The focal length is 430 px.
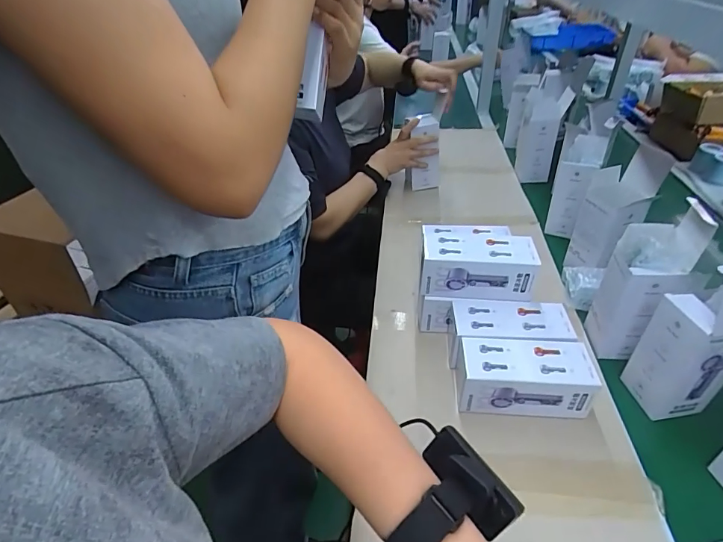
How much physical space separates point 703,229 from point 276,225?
0.534m

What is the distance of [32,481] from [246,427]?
0.130 m

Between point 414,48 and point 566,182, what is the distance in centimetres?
153.9

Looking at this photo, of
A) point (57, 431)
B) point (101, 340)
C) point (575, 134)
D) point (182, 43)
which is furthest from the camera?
point (575, 134)

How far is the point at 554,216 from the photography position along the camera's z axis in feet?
3.005

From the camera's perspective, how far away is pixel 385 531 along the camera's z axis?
25.4 cm

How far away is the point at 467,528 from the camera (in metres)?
0.254

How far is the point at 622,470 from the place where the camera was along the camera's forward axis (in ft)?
1.647

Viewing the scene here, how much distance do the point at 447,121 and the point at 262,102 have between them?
1.179m

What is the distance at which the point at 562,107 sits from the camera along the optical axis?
102.4cm

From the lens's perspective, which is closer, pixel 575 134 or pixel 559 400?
pixel 559 400

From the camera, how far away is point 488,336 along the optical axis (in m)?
0.593

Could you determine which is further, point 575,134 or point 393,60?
point 393,60

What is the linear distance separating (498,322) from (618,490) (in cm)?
23.8

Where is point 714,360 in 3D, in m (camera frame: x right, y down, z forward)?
(0.404, 0.103, 0.488)

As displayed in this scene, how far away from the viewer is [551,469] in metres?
0.515

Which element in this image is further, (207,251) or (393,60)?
(393,60)

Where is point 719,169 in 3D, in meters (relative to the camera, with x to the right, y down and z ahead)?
(0.899, -0.254, 1.069)

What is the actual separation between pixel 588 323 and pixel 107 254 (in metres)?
0.706

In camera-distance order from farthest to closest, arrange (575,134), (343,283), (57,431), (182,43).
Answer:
(343,283) → (575,134) → (182,43) → (57,431)

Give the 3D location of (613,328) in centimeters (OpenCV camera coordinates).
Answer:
(38.2, 8.7, 64.6)

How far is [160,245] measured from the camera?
40.4 centimetres

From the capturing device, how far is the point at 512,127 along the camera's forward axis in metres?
1.322
